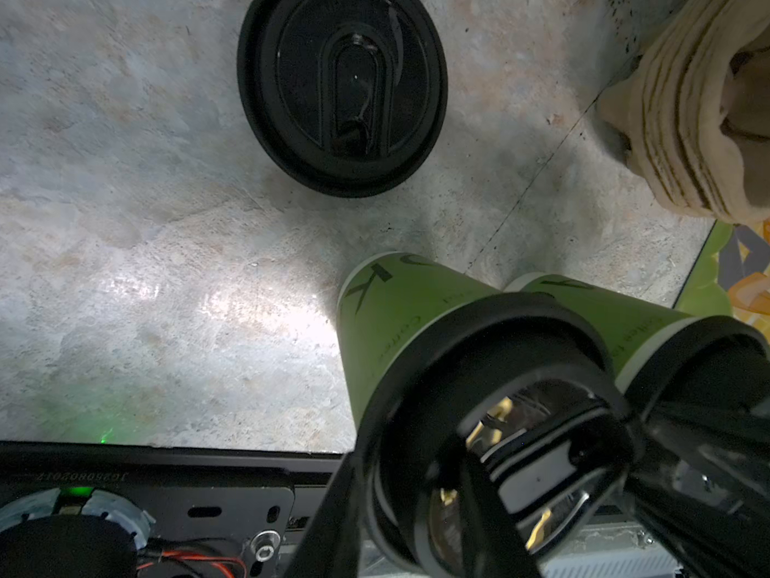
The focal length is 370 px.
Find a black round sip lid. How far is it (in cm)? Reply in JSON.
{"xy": [340, 61], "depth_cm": 14.4}
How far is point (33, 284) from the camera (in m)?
0.150
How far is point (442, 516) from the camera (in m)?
0.092
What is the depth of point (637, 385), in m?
0.134
